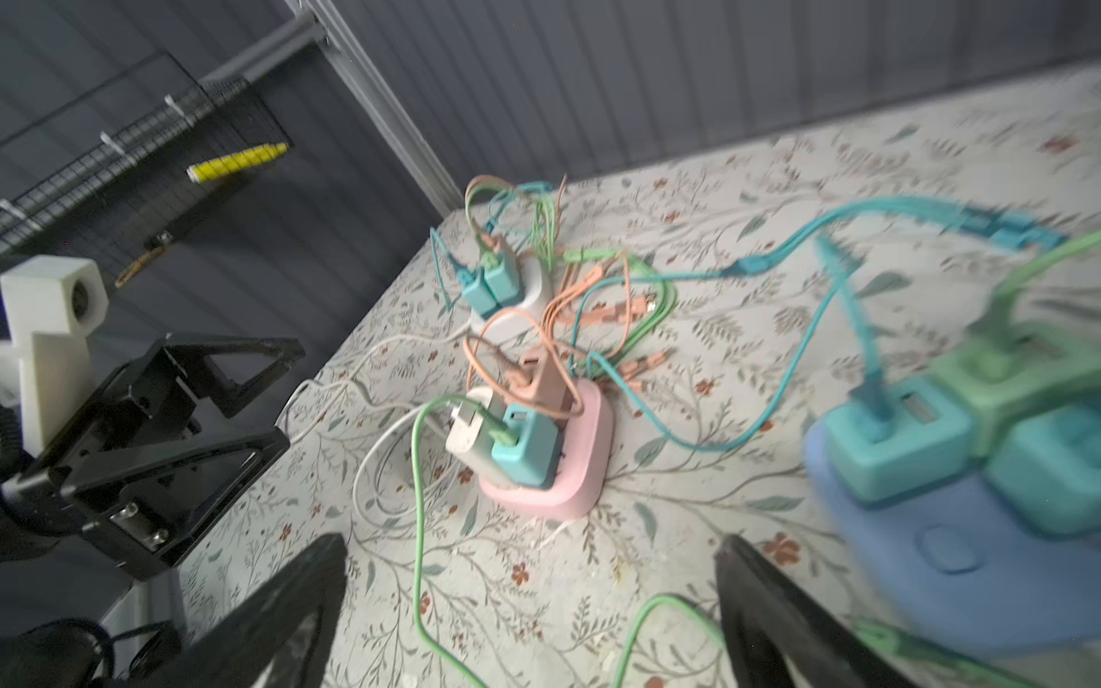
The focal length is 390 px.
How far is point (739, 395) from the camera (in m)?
0.268
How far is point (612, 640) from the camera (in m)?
0.219
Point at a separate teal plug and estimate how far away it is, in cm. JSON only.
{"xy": [525, 460], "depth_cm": 24.0}
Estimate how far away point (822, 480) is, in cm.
18.9
